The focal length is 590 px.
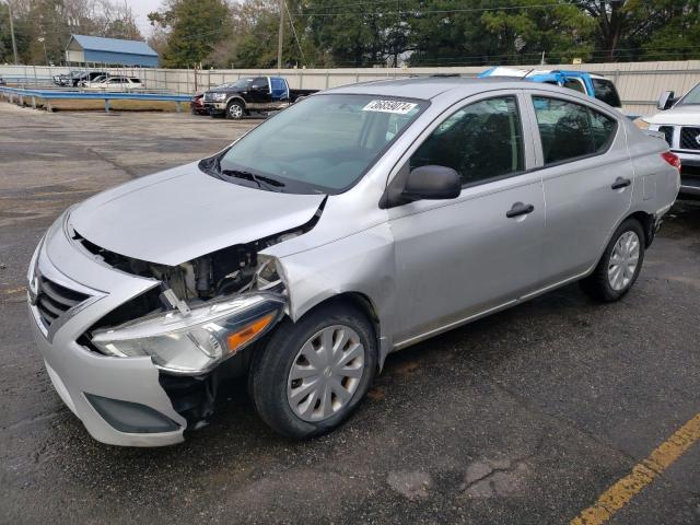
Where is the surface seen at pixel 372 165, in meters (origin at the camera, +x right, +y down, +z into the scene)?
(0.12, -0.51, 3.09)

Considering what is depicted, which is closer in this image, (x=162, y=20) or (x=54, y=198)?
(x=54, y=198)

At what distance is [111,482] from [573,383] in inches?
103

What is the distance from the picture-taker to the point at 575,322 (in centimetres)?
446

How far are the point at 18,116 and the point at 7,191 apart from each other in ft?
51.4

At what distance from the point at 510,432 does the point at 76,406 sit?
2.09 m

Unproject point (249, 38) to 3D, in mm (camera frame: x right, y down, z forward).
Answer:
(-10516, -23502, 62188)

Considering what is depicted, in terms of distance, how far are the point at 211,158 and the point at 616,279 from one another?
3.22m

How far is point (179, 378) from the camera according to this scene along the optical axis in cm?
243

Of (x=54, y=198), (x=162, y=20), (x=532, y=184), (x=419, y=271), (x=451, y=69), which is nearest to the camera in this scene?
(x=419, y=271)

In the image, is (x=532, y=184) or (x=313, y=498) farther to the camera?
(x=532, y=184)

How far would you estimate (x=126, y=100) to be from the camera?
2958 centimetres

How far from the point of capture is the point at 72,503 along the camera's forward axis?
2459 mm

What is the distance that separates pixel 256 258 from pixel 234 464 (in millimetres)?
957

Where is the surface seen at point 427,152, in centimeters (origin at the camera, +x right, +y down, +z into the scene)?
(42, -60, 324)

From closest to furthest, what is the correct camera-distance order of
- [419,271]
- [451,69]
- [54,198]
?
[419,271] → [54,198] → [451,69]

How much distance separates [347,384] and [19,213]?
6.00 m

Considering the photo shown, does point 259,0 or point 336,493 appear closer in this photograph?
point 336,493

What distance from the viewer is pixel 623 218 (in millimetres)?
4402

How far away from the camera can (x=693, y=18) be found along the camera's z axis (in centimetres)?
3475

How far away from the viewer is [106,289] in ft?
7.93

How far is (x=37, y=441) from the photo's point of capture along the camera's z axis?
9.32ft

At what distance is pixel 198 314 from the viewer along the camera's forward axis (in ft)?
7.94
